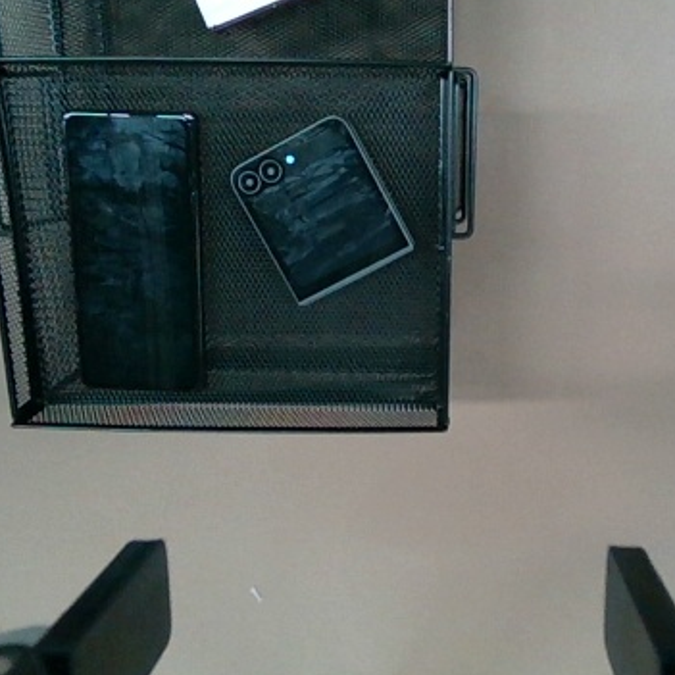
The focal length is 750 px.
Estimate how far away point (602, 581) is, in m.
0.609
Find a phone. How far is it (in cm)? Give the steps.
Position in the image: (312, 193)
Edges: (284, 141), (359, 278)
Apparent size = sqrt((359 - 284)^2 + (278 - 141)^2) = 156 px
Real size: about 8.2 cm
Depth = focal length * real size / apparent size = 750 * 8.2 / 156 = 39.4 cm
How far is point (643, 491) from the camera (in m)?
0.591
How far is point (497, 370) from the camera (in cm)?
56.7
